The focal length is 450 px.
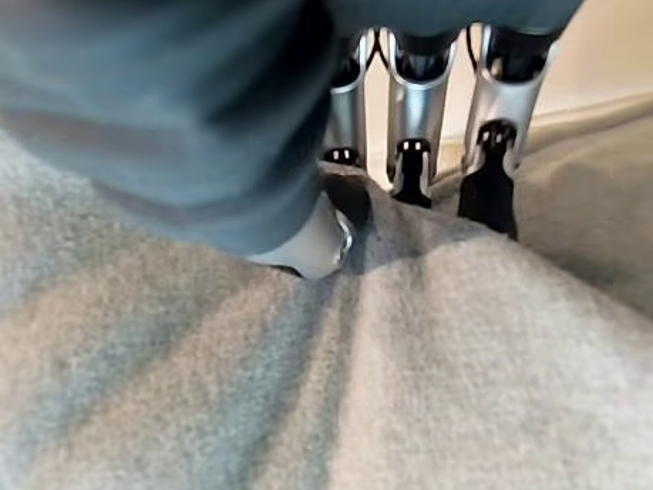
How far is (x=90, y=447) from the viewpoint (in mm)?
82

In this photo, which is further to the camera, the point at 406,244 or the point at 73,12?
the point at 406,244

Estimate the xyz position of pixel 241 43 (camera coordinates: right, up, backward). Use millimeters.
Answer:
(-9, 22, -51)

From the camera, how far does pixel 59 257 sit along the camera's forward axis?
91mm

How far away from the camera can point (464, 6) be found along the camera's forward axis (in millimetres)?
71

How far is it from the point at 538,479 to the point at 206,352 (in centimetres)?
6.6

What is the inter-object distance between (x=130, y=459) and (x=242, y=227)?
4.9 centimetres

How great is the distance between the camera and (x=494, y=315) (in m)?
0.094

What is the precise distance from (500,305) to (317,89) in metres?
0.059

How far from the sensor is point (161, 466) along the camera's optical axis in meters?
0.081

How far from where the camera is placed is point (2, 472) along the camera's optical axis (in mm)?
78

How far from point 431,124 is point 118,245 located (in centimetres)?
10.2

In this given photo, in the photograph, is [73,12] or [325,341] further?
[325,341]

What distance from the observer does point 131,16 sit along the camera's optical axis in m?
0.043

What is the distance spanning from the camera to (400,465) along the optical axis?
82 mm

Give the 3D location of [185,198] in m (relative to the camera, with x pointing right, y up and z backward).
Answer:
(-0.020, 0.007, -0.064)

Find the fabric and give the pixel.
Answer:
[312,445]
